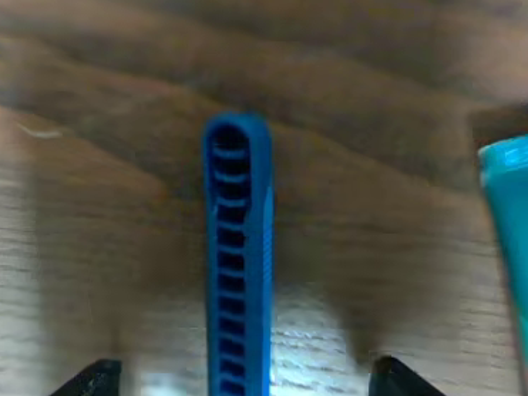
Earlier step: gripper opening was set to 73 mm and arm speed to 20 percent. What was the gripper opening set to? The gripper opening was set to 73 mm.
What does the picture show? A slim blue plastic item with a ribbed, hollow face lies on a wood-grain surface, with part of a teal object at the right edge.
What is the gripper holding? Nothing; it looks open.
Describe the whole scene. A long, narrow blue plastic piece with a row of crosswise ribs rests on a brown wood-grain surface. Part of a teal object shows at the right edge, and two dark gripper tips poke in at the bottom. The surface has some shiny reflections and the view is a little blurry.
What planar move lines the claw up with the blue razor at [238, 277], no forward motion (cm)? right: 0.2cm, up: 2.1cm
